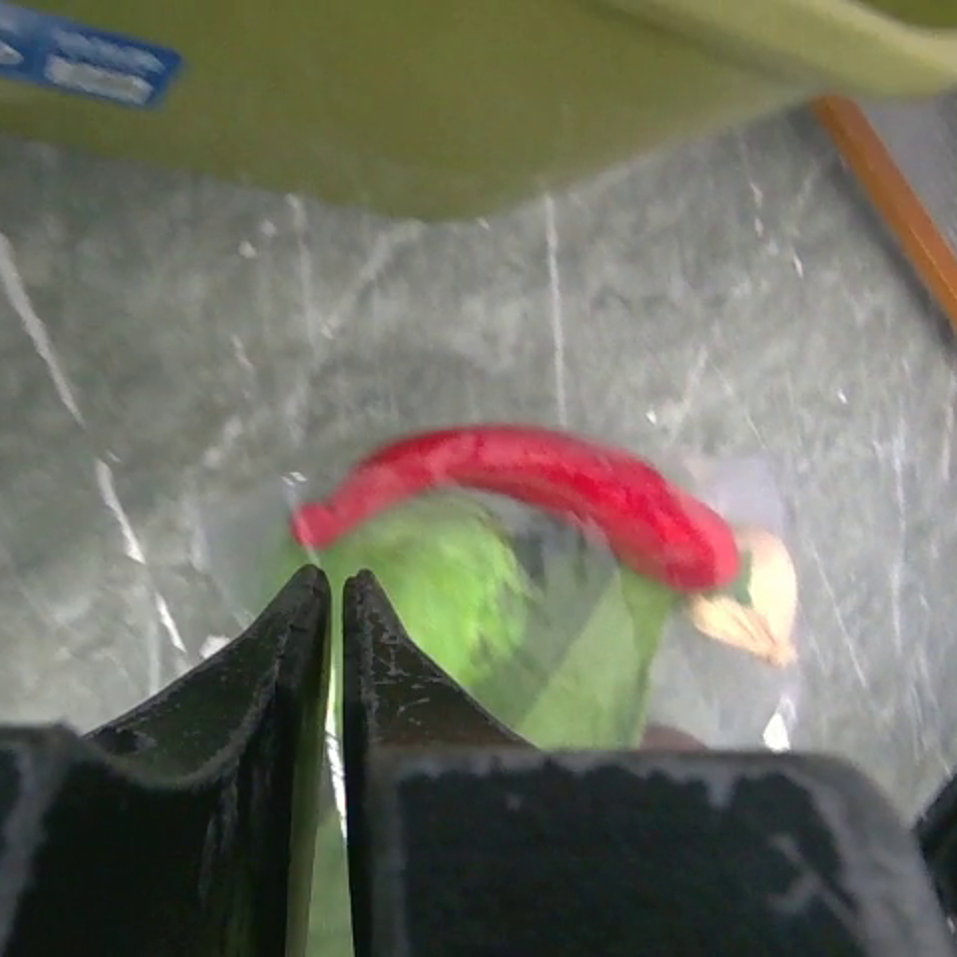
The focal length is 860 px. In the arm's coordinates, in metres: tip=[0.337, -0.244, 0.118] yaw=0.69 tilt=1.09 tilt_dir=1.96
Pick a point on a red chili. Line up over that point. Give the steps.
Red chili: at (529, 463)
Where the gripper would land: (159, 584)
Gap right in the image ~ 0.079 m
Gap up in the image ~ 0.033 m
Image right, in the arm's axes = (cos(yaw), sin(yaw)) = (cos(0.69), sin(0.69)) = (0.771, 0.637)
Image up, in the arm's axes = (-sin(yaw), cos(yaw)) = (-0.637, 0.771)
Move = gap right * image right + gap up * image up = 0.079 * (0.771, 0.637) + 0.033 * (-0.637, 0.771) = (0.040, 0.076) m
New position = tip + move = (0.337, -0.244) + (0.040, 0.076) = (0.377, -0.168) m
Distance to move = sqrt(0.040**2 + 0.076**2) = 0.086 m
Already lined up (within 0.02 m)? 0.086 >= 0.02, so no
